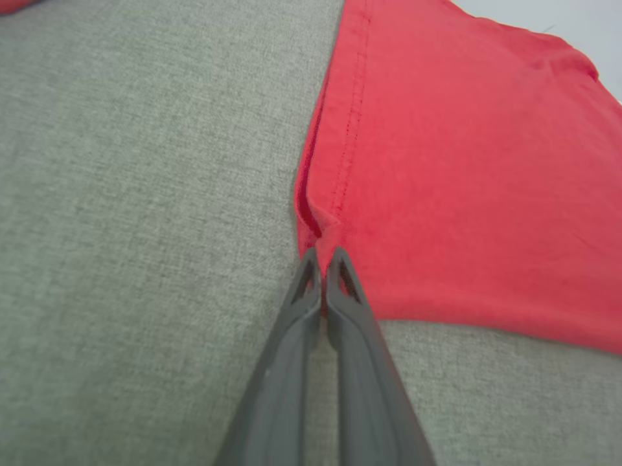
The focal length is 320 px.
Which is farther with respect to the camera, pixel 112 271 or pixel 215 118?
pixel 215 118

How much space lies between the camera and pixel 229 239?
3.76 inches

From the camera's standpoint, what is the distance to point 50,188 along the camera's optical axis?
0.288 feet

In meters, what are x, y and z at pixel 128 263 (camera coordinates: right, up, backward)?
(-0.049, -0.008, -0.086)

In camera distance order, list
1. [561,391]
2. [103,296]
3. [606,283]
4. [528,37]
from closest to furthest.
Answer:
1. [103,296]
2. [561,391]
3. [606,283]
4. [528,37]

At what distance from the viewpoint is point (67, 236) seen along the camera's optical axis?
84mm

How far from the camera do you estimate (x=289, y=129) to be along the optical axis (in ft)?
0.394

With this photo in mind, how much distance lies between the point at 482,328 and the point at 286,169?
0.089m

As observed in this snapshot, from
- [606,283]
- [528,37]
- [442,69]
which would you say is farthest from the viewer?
[528,37]

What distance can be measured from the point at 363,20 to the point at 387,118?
76 mm

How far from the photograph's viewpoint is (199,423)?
7.7cm

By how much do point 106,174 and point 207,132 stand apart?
3.4cm

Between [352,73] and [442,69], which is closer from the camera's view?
[352,73]

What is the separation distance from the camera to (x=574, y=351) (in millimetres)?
117

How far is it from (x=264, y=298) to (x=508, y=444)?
0.088 m

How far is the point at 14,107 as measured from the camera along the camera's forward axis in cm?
9.5

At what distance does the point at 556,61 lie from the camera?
25.2 centimetres

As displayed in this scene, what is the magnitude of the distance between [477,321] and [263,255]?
79mm

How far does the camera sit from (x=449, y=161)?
144mm

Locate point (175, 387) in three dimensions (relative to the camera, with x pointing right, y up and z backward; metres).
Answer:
(-0.033, -0.038, -0.078)

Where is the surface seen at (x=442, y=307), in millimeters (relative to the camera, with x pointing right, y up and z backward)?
(45, -26, -108)

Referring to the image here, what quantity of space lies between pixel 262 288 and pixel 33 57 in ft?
0.368

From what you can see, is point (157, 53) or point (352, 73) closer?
point (157, 53)
